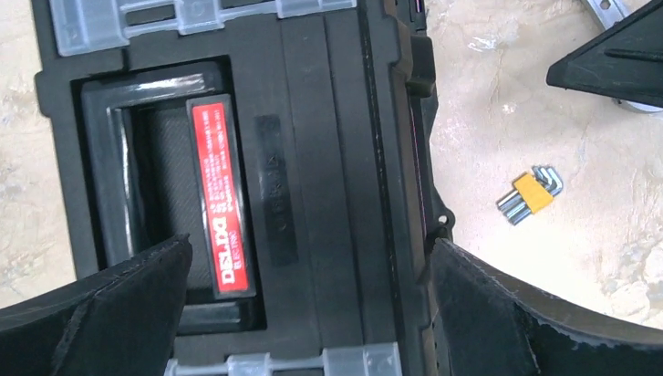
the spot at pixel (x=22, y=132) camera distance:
15.9 in
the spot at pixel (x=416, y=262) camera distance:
6.8 in
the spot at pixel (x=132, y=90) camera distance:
7.0 in
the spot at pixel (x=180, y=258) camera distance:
5.2 in
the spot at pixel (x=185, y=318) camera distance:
7.3 in
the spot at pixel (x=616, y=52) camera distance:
8.5 in
